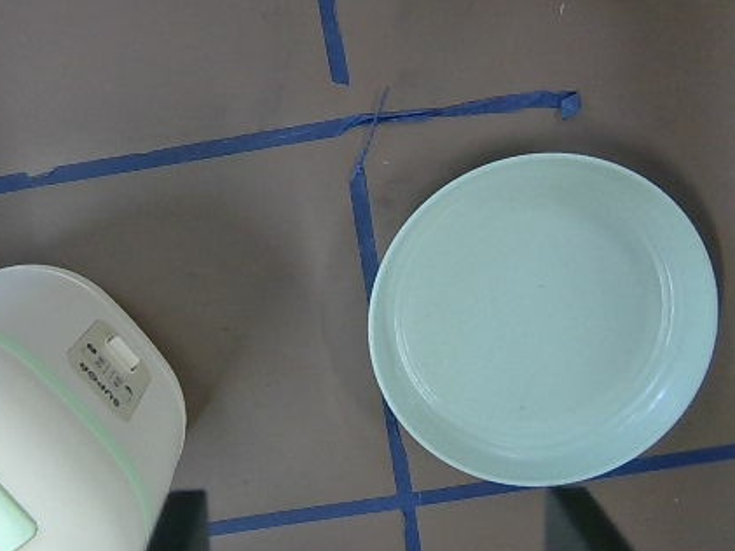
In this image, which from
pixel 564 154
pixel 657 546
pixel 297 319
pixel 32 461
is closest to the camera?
pixel 32 461

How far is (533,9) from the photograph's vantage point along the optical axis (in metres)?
0.450

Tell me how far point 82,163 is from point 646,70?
32.5cm

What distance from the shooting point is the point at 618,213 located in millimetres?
465

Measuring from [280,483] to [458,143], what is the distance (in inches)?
9.32

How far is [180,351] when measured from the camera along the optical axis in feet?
1.604

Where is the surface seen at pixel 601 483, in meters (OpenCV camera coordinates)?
(0.145, 0.129, 0.522)

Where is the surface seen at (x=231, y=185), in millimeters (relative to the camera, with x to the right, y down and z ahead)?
(-79, -52, 466)

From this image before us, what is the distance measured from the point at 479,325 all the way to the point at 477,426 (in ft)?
0.205

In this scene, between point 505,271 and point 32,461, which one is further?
point 505,271

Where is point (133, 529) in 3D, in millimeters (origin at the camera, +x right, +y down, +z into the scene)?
(-97, 105, 336)

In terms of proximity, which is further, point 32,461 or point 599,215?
point 599,215

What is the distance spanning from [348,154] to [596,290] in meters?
0.164

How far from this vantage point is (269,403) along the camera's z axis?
500 millimetres

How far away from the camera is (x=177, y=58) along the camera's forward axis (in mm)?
446

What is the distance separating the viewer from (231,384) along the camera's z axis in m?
0.495

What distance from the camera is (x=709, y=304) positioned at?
1.550 ft

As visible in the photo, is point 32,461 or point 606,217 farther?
point 606,217

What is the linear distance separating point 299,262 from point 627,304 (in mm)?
192

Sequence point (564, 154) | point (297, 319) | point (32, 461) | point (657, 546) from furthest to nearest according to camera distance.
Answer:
point (657, 546)
point (297, 319)
point (564, 154)
point (32, 461)

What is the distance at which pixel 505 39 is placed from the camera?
17.83 inches

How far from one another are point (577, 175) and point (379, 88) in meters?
0.120

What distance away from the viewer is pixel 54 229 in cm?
46.7
